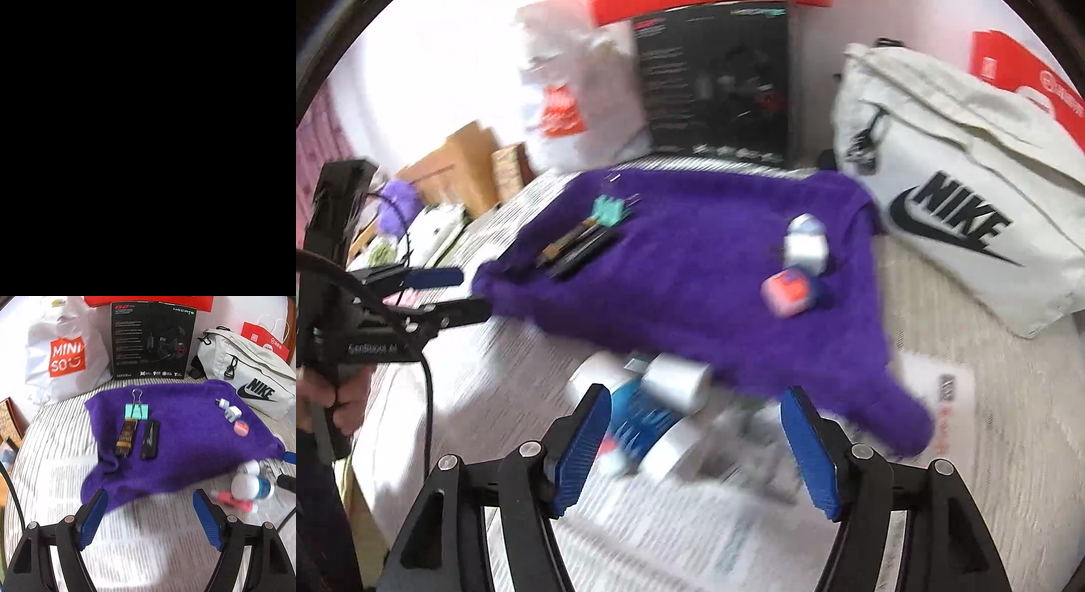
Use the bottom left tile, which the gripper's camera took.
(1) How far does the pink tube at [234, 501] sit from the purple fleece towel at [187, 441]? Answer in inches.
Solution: Best guess: 4.8 inches.
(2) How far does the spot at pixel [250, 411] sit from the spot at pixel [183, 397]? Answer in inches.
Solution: Best guess: 6.6 inches.
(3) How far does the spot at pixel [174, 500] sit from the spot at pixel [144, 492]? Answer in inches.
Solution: Best guess: 1.7 inches.
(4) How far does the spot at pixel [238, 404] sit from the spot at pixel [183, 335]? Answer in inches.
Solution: Best guess: 9.0 inches.
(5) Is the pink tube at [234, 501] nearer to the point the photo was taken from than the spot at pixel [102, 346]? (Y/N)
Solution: Y
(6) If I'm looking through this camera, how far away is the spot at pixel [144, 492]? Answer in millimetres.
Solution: Approximately 161 millimetres.
